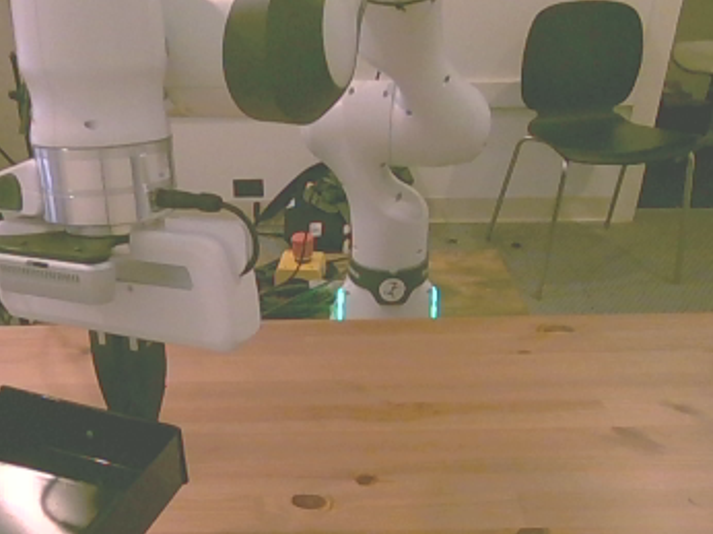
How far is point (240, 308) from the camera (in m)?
0.49
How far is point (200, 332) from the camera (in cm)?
49.9
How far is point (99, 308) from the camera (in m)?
0.53
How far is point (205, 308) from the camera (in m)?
0.49
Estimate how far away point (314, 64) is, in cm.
47.7
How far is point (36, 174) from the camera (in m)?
0.49
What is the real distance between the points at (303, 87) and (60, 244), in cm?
18.4
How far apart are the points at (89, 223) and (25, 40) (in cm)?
10.5
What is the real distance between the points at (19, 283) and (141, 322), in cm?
10.5
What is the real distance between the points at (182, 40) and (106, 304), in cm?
17.0
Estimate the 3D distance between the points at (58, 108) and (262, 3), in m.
0.13
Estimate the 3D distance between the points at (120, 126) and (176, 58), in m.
0.07
